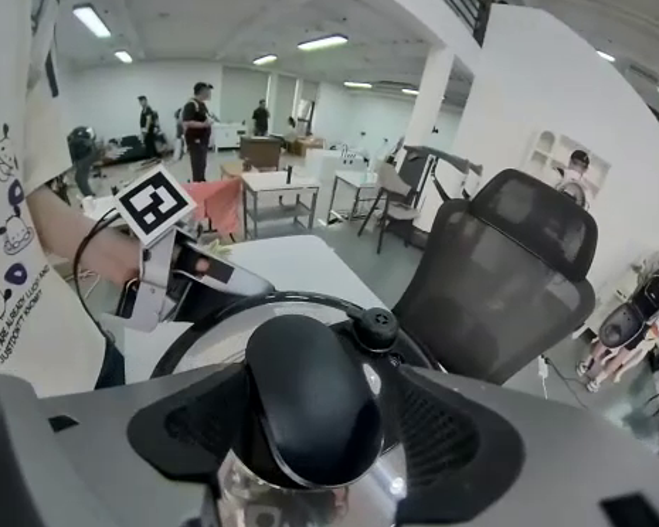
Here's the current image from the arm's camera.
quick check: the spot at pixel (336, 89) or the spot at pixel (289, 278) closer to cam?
the spot at pixel (289, 278)

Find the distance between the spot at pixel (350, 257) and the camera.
6.9 ft

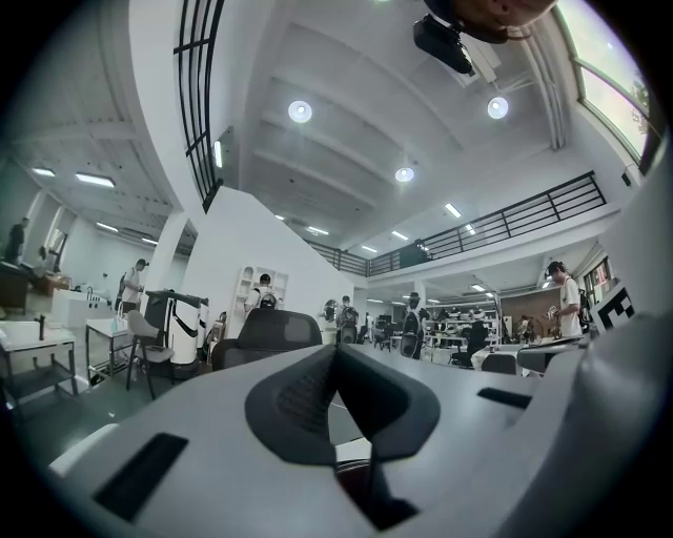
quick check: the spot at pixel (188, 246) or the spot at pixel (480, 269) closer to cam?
the spot at pixel (480, 269)

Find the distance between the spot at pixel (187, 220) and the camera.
7.4 ft

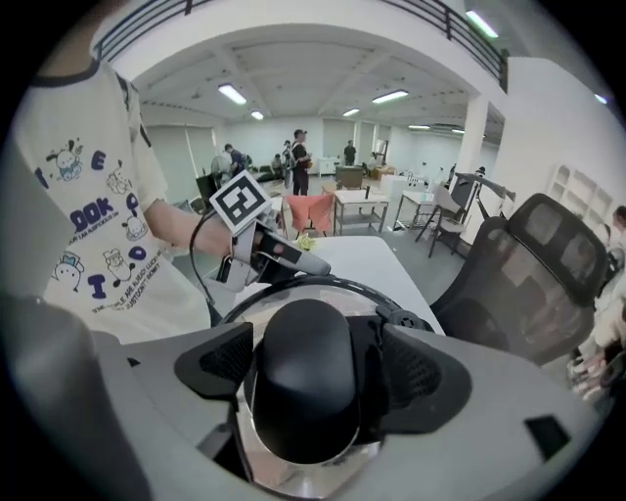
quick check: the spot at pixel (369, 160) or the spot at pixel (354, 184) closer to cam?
the spot at pixel (354, 184)

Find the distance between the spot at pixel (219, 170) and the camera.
9.6 ft

